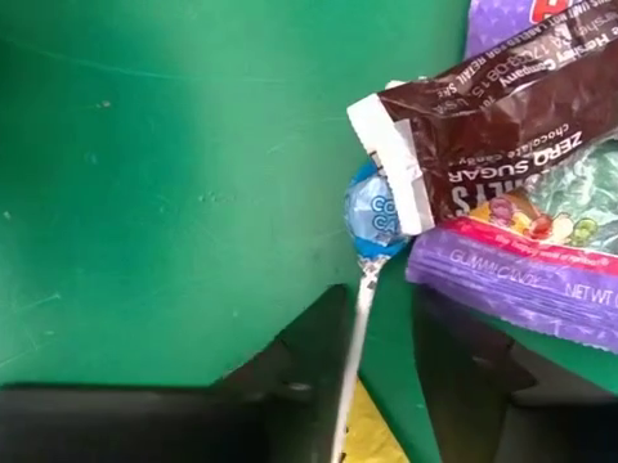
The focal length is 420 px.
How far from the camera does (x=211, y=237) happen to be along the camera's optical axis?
117 mm

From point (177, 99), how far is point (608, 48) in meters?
0.106

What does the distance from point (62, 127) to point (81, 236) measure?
0.111ft

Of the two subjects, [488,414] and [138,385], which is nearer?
[488,414]

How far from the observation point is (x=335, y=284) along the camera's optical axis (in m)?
0.109

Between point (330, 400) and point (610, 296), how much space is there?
6.4 cm

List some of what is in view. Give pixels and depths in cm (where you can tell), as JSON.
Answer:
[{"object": "dark brown packet", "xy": [519, 117], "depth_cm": 7.6}, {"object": "white stick", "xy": [361, 296]}, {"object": "blue-wrapped lollipop", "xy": [376, 219], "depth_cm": 8.9}, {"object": "purple sweet bag", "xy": [583, 245], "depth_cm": 8.8}]

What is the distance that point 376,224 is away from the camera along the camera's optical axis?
3.53 inches

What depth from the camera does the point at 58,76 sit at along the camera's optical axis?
0.131 metres

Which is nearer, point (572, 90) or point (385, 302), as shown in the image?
point (572, 90)

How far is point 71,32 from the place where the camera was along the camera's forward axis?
13.1cm

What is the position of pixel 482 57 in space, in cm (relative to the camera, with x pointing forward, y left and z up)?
(8.0, -3.4, 3.4)

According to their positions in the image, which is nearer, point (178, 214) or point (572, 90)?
point (572, 90)

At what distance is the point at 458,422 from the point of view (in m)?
0.075

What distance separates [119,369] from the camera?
120 mm

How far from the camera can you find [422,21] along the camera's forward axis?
109 mm

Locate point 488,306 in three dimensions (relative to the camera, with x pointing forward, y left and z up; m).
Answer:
(0.091, -0.040, -0.017)

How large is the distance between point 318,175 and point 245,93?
0.032 metres
